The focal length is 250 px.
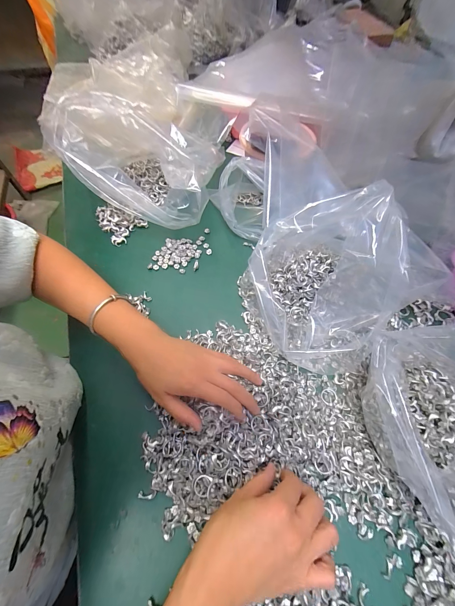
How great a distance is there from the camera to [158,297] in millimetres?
416

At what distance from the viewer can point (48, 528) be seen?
22.0 centimetres

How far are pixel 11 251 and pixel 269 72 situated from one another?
0.65 meters

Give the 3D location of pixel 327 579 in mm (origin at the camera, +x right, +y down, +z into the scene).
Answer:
(78, 217, 199)

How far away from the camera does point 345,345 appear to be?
36.9 centimetres

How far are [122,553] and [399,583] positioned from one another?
0.934 feet

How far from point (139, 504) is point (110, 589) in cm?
7.0

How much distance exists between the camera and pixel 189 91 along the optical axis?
0.53 meters

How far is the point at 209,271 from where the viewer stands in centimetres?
44.6

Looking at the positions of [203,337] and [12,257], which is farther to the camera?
[203,337]

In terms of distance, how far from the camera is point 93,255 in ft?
1.47

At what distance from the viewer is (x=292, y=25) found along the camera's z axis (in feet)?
1.96

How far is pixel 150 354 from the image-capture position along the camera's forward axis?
28.0 centimetres

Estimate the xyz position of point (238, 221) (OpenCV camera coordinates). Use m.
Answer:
(0.021, -0.155, 0.486)

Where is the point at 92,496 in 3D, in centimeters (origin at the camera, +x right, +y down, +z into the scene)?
(-14.9, 21.3, 27.9)

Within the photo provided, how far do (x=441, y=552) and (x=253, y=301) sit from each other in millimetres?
348

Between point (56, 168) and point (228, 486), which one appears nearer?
point (228, 486)

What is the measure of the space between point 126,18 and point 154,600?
4.086 ft

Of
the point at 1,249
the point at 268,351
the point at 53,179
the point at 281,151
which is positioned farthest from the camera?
the point at 53,179

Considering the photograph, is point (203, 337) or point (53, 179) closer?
point (203, 337)

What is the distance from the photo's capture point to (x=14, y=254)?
0.898ft

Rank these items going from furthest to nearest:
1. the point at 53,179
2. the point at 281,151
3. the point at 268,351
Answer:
1. the point at 53,179
2. the point at 281,151
3. the point at 268,351

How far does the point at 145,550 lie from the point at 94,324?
0.804 feet
